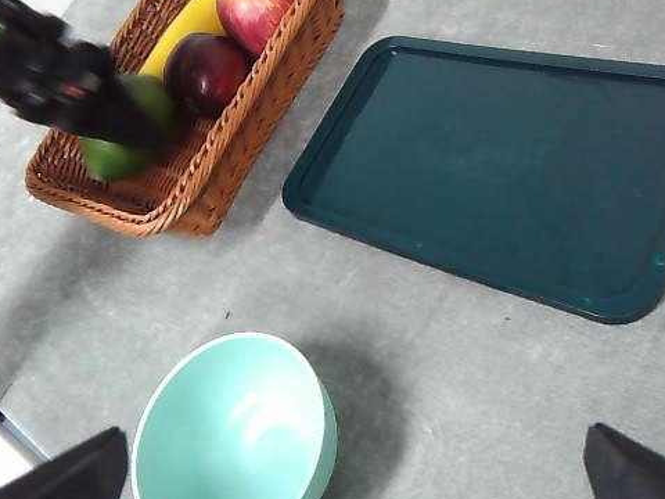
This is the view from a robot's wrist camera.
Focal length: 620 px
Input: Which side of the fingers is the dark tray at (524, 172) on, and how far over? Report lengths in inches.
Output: right by 4.1
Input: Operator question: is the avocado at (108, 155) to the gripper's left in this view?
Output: Yes
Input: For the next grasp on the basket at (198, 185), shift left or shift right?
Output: left
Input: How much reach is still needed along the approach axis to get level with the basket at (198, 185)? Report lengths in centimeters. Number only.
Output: 32.0
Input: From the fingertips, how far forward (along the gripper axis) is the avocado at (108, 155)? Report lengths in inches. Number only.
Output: 15.3
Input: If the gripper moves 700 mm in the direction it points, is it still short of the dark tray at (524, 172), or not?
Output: No
